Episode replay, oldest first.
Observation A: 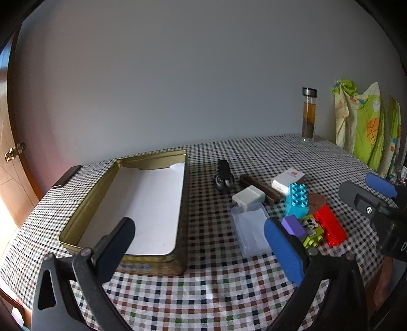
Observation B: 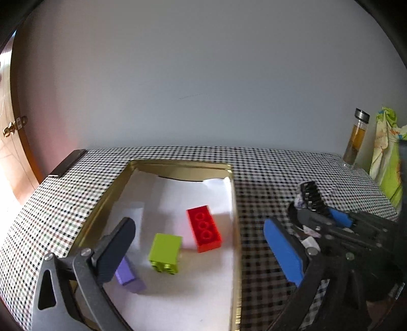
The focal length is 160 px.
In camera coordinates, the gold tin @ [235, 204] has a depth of 18.9cm.
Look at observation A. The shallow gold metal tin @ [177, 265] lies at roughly 14.8cm from the camera.
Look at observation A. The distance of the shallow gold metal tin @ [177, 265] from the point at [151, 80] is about 51.4cm.
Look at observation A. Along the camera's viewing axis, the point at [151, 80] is 43.0cm out.
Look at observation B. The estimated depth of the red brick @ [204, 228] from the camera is 19.2cm.
